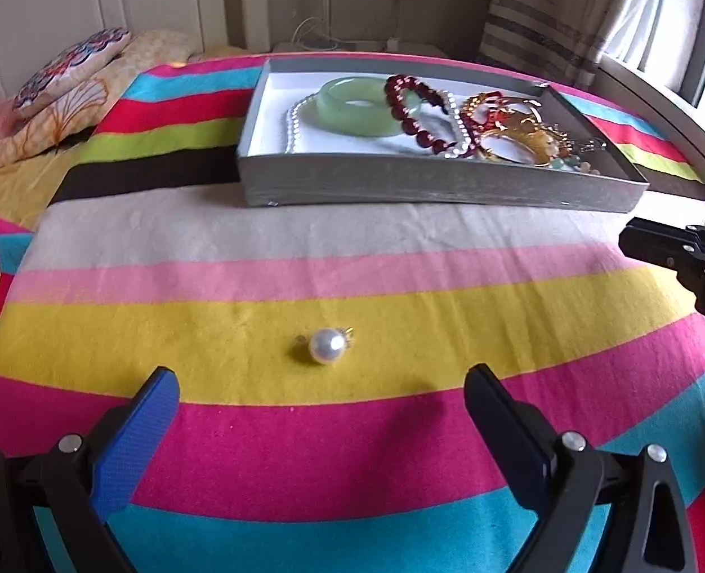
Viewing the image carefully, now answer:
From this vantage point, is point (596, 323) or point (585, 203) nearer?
point (596, 323)

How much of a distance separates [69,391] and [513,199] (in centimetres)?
25.5

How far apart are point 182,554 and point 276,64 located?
1.097ft

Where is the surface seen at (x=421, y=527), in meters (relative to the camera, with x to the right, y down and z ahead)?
(0.026, 0.083, 0.097)

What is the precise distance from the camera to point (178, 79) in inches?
11.77

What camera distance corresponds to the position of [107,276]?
14.5 centimetres

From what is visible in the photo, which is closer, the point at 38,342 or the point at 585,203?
the point at 38,342

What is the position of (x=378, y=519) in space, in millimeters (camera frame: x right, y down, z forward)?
(11, 79, 98)

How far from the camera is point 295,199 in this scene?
176 millimetres

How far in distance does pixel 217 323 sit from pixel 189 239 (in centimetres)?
5.5

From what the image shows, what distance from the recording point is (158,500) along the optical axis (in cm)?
9.3

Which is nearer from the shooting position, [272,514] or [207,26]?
[272,514]

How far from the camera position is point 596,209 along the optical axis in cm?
20.3

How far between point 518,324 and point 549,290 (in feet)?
0.10

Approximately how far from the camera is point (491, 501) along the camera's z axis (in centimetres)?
10.2

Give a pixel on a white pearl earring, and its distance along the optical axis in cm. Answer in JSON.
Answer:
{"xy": [326, 346], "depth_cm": 12.5}

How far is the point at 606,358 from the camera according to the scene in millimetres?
137

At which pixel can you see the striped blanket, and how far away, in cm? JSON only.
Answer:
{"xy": [267, 251], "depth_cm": 16.2}

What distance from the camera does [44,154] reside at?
0.51 metres
